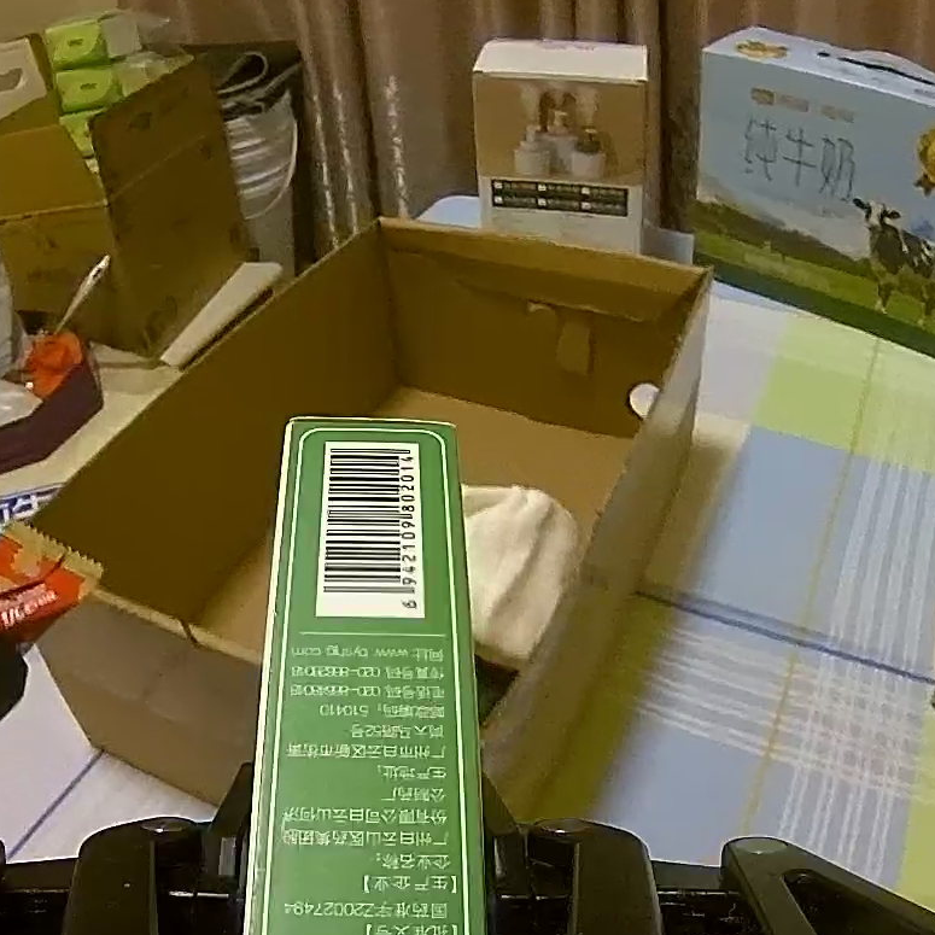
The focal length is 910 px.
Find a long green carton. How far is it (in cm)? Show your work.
Pixel: (369, 678)
Edges: (259, 726), (478, 726)
Size in pixels = 478 - 259 = 219 px
Real size ≈ 2.7 cm
Depth = focal length * real size / size in pixels = 910 * 2.7 / 219 = 11.2 cm
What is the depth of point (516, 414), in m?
0.587
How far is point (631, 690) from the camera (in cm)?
42.5
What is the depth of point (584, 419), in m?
0.562
